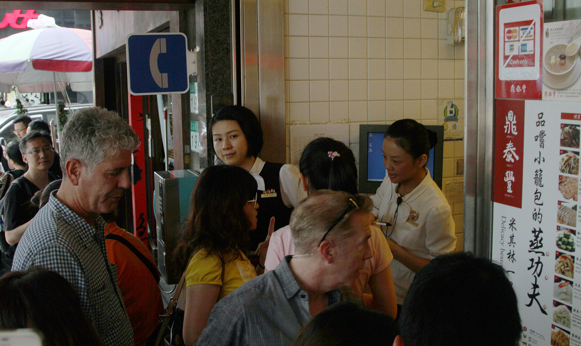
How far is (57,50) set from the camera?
6.55m

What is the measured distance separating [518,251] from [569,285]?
0.26 metres

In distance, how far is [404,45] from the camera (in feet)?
12.6

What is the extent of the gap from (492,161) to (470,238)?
1.39 ft

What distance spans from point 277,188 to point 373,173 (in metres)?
1.04

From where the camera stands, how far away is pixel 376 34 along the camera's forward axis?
376 centimetres

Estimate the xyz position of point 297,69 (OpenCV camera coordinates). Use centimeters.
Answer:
(6, -81, 356)

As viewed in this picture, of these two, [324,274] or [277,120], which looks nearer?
[324,274]

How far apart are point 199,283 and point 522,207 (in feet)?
4.75

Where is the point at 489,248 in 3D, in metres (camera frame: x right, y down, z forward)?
(1.00, 0.38, 2.29)

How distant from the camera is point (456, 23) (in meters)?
3.87

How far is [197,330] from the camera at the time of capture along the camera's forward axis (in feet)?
5.98

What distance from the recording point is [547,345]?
1.95m

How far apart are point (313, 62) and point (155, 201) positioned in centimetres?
174

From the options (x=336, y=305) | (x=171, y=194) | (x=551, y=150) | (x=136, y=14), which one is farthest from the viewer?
(x=136, y=14)

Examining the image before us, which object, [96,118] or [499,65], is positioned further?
[499,65]

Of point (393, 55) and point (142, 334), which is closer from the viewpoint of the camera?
point (142, 334)

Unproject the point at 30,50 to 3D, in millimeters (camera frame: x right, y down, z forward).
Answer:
(-3682, -1733, 6422)

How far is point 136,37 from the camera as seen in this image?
335 centimetres

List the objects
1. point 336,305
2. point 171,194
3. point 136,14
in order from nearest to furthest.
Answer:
point 336,305 → point 171,194 → point 136,14

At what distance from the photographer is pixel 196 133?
3.92 meters

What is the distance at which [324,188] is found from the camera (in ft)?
7.06

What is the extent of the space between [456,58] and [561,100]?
7.77ft
